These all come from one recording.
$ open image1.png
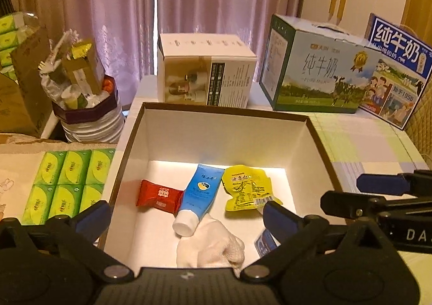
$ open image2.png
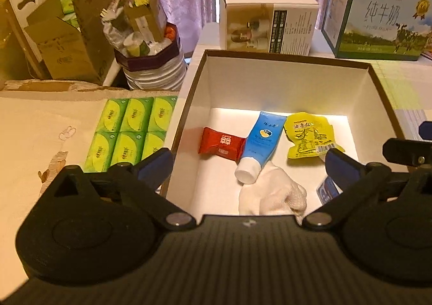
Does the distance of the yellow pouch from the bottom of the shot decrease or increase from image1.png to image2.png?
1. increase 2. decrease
1

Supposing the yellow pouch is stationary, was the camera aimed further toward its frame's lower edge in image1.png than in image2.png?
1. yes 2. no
2

